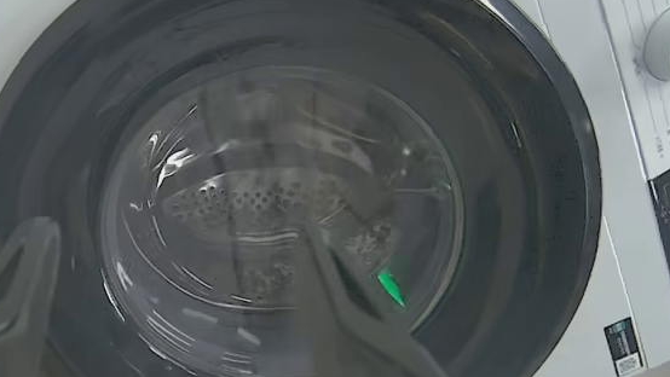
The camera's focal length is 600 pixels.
Operator: How far from the camera would you say the door seen at <512, 236> is?
Robot: 498 mm
Operator: Guess how far the spot at pixel <368, 93> is from the lens.
Robot: 458 mm
Operator: How far off is the spot at pixel <351, 131> from whoever took this picture?
Robot: 480 mm
Operator: What's the camera depth reading for the spot at pixel <515, 129>?
Robot: 451 mm
Operator: What is the depth value of the spot at pixel <55, 183>?
Robot: 410 mm
Operator: Distance between the door seen at <512, 236> and the spot at pixel <385, 106> please
Robot: 141 mm
Operator: What's the distance from my viewpoint to the spot at pixel <200, 323>?
Robot: 534 mm
